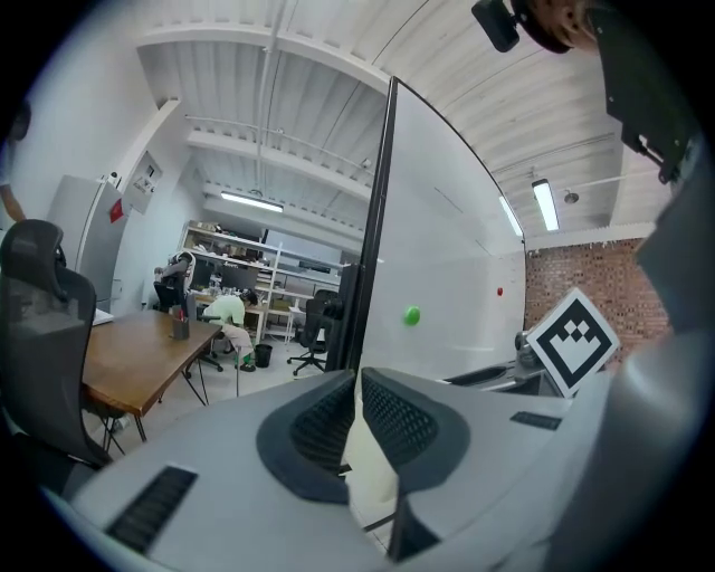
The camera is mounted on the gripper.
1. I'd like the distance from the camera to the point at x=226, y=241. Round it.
332 cm
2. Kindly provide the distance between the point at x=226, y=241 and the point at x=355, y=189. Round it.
320 cm
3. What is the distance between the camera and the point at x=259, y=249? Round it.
371 cm
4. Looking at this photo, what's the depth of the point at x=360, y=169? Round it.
243 cm
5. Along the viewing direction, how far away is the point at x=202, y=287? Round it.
275 cm
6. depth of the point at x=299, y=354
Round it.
301 cm
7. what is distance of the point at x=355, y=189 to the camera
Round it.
274 cm
